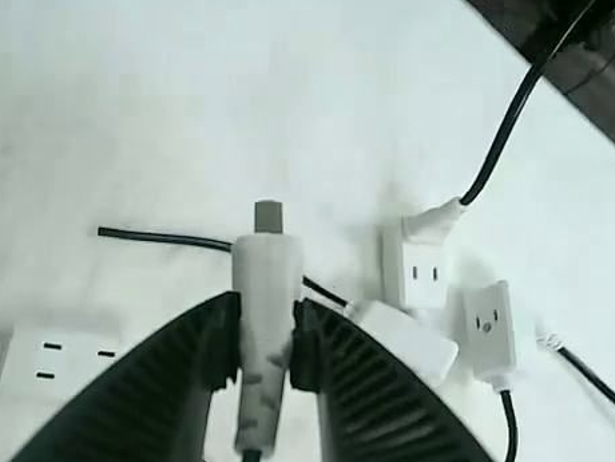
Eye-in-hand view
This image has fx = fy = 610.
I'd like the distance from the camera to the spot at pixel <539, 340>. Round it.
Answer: 35 cm
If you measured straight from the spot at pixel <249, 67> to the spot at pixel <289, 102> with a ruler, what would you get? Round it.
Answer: 3 cm
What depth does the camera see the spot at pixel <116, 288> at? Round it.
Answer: 29 cm
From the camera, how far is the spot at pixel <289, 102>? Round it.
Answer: 36 cm
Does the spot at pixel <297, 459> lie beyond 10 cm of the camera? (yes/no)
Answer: Yes
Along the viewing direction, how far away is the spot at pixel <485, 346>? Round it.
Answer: 32 cm
